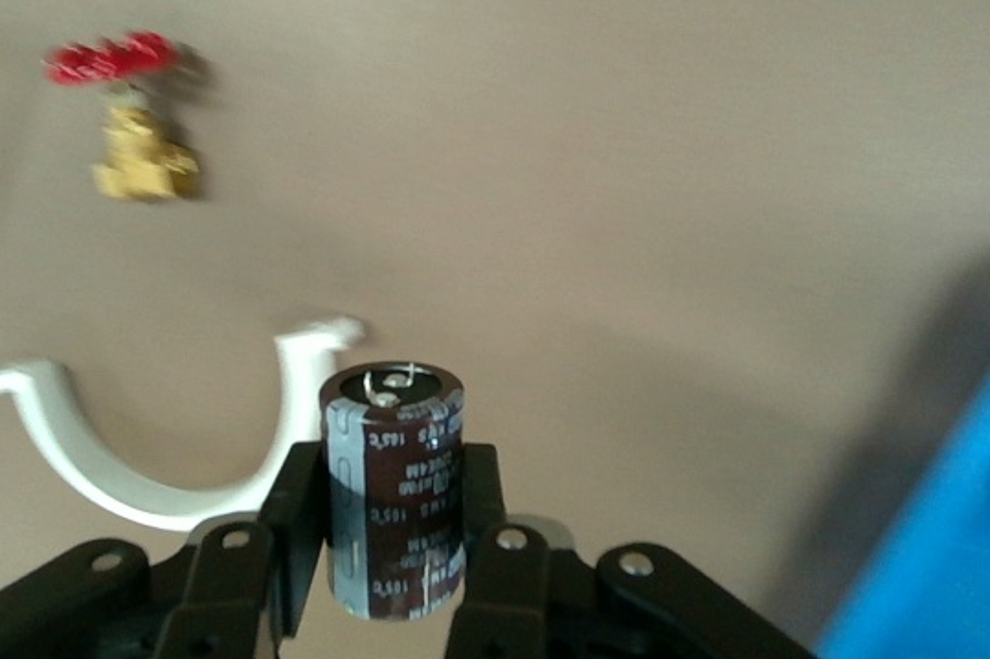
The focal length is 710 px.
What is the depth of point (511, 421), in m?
0.324
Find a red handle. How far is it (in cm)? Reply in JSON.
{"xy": [114, 61], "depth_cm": 29.3}
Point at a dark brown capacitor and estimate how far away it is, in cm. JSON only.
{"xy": [392, 480], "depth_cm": 13.9}
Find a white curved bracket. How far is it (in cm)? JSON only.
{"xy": [103, 472], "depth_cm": 36.7}
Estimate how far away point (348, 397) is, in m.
0.147
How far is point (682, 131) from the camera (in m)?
0.286
